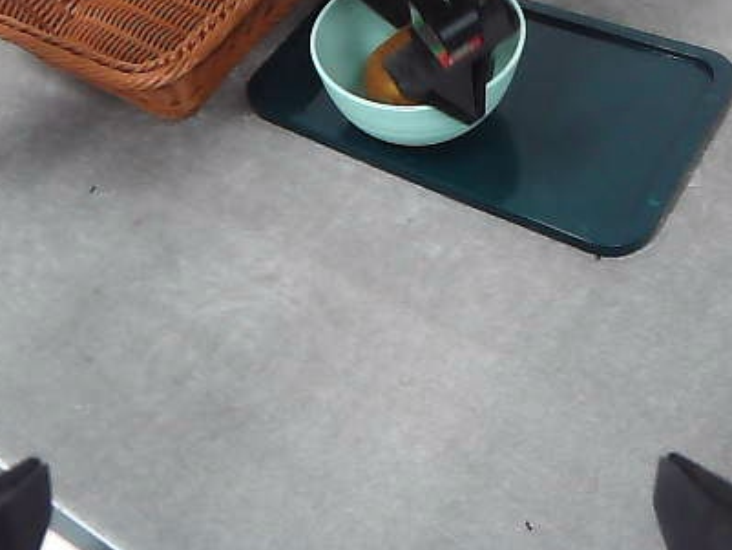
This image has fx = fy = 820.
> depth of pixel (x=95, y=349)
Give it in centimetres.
It's about 43.6 centimetres away.
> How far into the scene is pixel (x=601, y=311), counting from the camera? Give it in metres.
Roughly 0.417 metres from the viewpoint.
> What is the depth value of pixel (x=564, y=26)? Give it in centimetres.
Depth: 52.9 centimetres.
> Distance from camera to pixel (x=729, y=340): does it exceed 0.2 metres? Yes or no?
yes
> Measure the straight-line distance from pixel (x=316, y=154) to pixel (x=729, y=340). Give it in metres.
Approximately 0.250 metres.
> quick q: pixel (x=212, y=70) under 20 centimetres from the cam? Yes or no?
no
